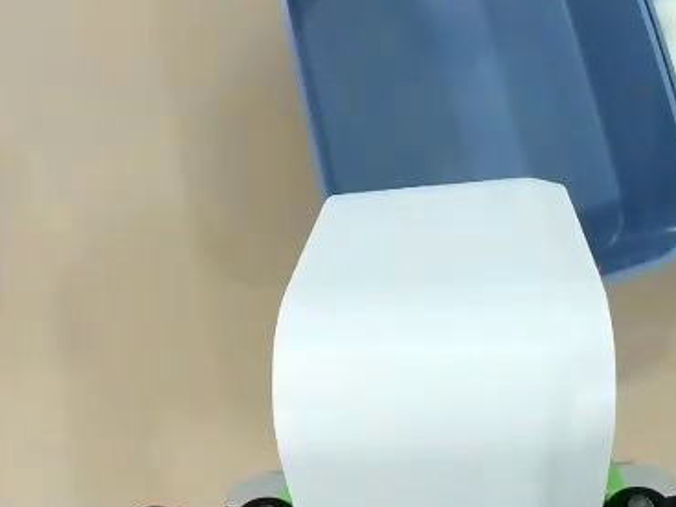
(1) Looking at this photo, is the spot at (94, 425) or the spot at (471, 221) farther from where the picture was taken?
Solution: The spot at (94, 425)
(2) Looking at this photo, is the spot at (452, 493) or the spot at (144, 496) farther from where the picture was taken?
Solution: The spot at (144, 496)
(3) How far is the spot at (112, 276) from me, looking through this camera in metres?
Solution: 0.417 meters
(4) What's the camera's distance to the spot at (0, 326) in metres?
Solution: 0.415 meters
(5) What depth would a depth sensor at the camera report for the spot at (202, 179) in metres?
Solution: 0.421 meters
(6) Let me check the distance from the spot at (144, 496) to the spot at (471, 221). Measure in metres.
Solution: 0.376 meters
